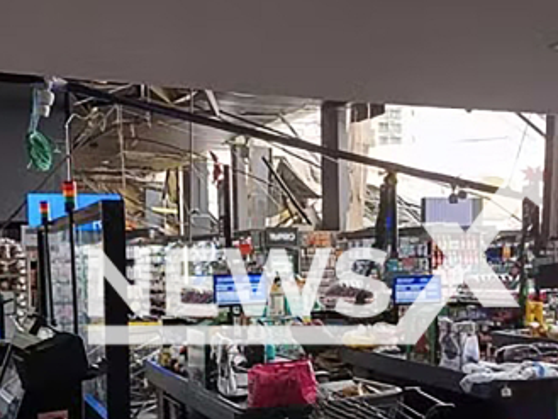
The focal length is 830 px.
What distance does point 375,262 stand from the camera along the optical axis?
785cm

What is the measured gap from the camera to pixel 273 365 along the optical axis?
4.61 m

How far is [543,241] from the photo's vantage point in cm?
699

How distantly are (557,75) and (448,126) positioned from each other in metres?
13.8

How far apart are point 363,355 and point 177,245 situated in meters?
4.49

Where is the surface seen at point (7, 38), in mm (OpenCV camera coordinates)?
(-632, -397, 2007)

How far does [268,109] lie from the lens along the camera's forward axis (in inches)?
455

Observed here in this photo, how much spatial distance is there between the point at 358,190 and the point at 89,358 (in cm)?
831

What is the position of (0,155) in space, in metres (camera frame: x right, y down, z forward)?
(-3.09, -0.59, 9.47)

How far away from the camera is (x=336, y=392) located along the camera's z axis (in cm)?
482

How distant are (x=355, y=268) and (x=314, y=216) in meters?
6.43

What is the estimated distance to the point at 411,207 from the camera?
13170mm

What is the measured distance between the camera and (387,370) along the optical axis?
6089 mm

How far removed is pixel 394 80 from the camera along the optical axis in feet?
8.39

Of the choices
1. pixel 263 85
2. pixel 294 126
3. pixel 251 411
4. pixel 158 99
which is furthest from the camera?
pixel 294 126

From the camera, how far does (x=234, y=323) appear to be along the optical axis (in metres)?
5.74

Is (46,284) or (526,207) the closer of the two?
(46,284)

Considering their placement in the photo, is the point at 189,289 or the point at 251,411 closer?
the point at 251,411

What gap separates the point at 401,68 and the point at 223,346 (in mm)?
3096

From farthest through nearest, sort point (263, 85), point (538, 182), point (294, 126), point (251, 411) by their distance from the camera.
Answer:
point (294, 126) > point (538, 182) > point (251, 411) > point (263, 85)

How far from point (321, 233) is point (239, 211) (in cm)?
364

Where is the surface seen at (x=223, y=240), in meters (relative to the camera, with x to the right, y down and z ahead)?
(-0.61, 0.34, 9.15)

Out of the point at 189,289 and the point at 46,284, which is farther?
the point at 189,289
